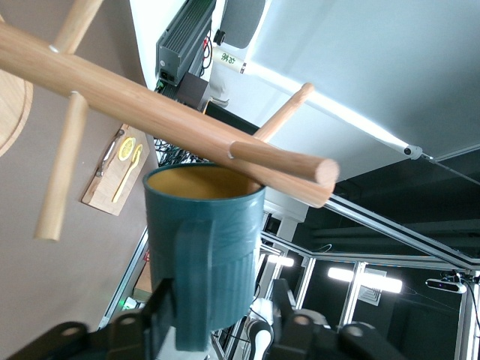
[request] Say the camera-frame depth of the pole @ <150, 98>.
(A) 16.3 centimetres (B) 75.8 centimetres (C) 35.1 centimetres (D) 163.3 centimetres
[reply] (A)
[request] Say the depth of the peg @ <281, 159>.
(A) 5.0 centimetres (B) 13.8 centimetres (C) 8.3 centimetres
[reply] (B)
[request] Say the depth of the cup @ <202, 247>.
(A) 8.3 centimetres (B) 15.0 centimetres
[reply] (B)
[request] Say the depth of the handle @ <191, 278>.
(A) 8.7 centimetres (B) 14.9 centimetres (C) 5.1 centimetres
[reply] (B)
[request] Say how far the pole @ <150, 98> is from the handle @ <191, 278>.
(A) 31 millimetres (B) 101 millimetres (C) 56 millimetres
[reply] (B)
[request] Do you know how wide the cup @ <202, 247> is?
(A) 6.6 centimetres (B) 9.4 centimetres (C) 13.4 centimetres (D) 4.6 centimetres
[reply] (A)
